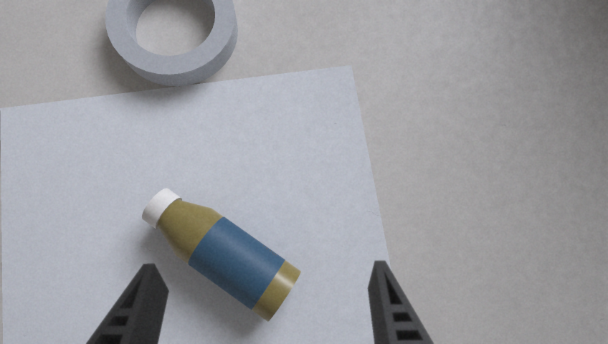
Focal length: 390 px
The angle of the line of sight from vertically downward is 12°.
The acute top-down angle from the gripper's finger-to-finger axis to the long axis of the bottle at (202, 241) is 35°.
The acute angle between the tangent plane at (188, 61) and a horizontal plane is 0°.
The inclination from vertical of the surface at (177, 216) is 67°.
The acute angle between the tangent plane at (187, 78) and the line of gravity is 0°.
